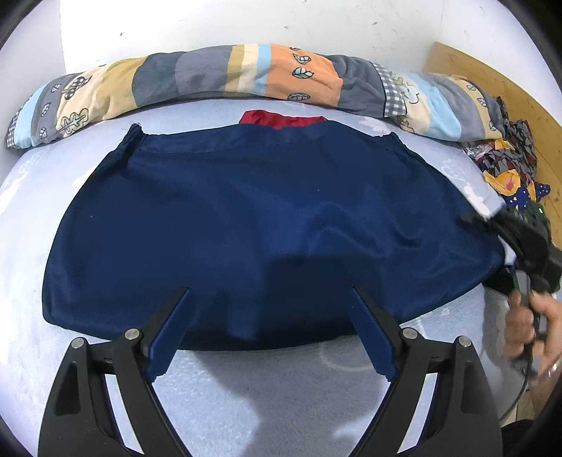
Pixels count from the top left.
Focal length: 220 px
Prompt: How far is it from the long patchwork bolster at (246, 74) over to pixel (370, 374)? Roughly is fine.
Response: 506mm.

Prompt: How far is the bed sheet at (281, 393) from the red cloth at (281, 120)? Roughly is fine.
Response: 361mm.

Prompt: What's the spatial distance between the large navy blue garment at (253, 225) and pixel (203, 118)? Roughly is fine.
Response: 288mm.

